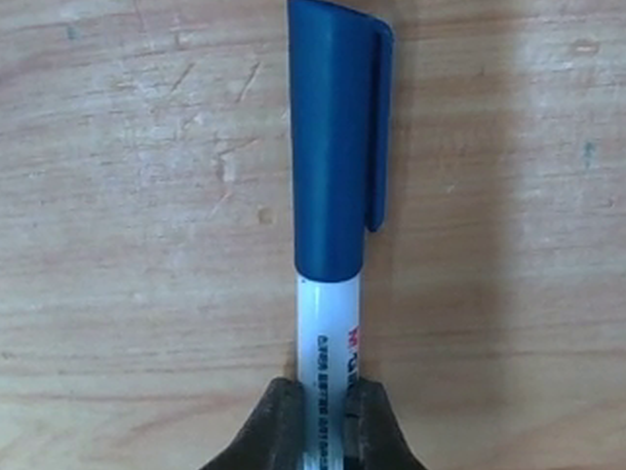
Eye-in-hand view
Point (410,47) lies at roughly 12 centimeters from the camera.
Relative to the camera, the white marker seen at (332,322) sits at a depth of 13 centimeters.
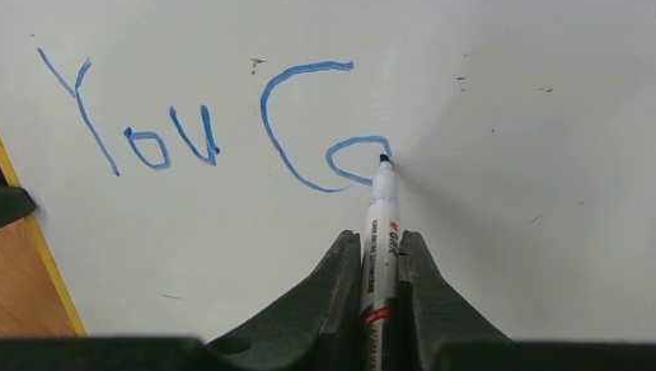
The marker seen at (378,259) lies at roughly 12 centimeters from the camera.
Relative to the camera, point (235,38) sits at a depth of 19 centimeters.
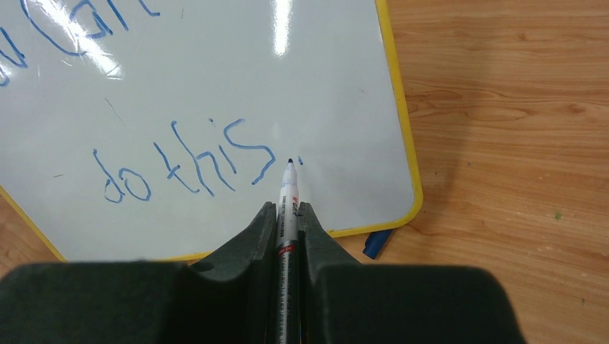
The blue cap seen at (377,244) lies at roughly 24 centimeters from the camera.
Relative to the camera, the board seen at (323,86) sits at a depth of 18 centimeters.
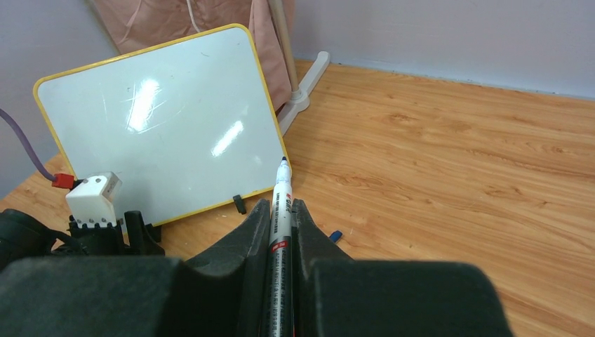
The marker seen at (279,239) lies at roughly 11 centimeters from the camera.
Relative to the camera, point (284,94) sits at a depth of 61 centimeters.
